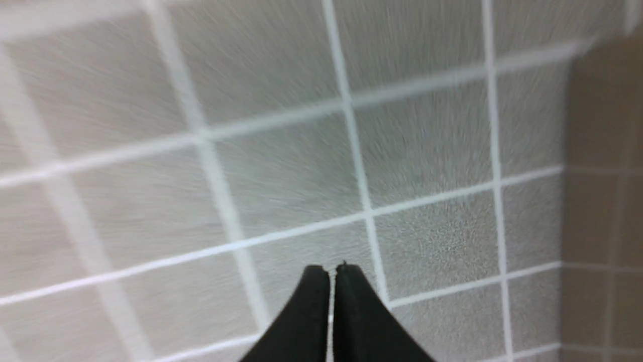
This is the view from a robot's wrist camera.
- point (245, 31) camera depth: 13 cm
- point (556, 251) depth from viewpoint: 18 cm
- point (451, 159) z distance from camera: 16 cm
